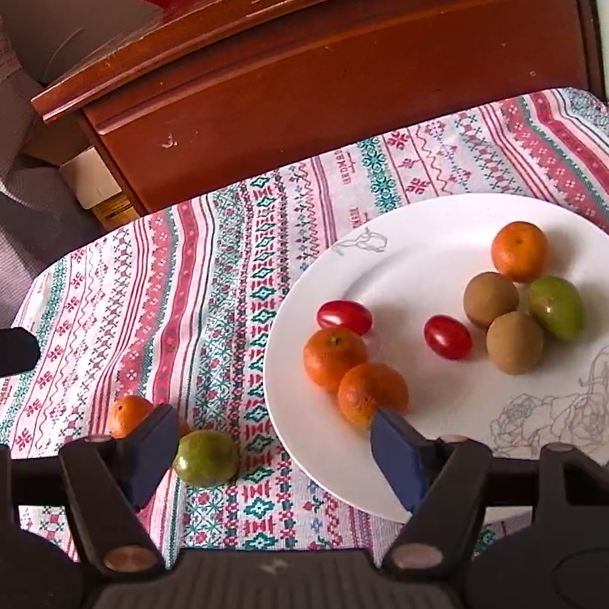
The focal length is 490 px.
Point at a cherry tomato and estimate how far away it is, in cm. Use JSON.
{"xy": [335, 314], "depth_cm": 25.3}
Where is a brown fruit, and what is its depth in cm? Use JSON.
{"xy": [492, 296], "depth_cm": 21.6}
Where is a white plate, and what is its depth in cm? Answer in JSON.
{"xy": [408, 264], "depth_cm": 27.9}
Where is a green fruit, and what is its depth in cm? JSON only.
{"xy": [208, 456], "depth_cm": 22.2}
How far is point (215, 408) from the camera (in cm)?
27.0
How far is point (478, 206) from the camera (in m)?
0.277
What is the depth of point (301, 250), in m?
0.330
